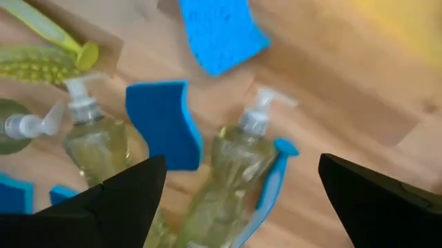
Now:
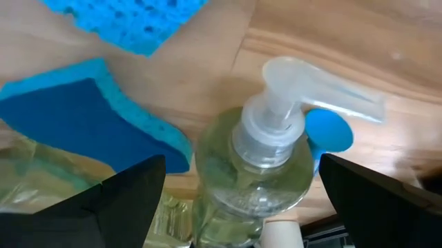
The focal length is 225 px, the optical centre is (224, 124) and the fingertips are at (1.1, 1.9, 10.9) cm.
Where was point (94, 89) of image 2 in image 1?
[180, 91]
